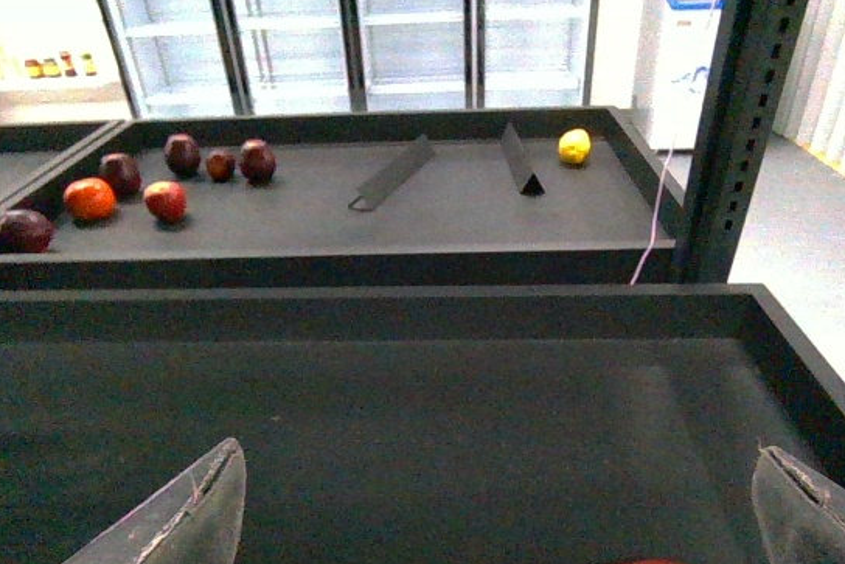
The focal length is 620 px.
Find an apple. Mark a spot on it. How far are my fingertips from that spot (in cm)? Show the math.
Where the fingertips would meet: pixel (496, 466), depth ≈ 10.0 cm
Apple: pixel (165, 199), depth ≈ 114.4 cm
Ahead = object depth − fingertip depth = 114.4 − 10.0 = 104.4 cm
Right of the fingertips ≈ -53.2 cm
Down from the fingertips ≈ -26.0 cm
Distance = √(ahead² + right² + down²) = √(104.4² + (-53.2)² + (-26.0)²) = 120.0 cm
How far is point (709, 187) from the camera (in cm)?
78.8
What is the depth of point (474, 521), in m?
0.59
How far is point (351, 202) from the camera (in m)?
1.20
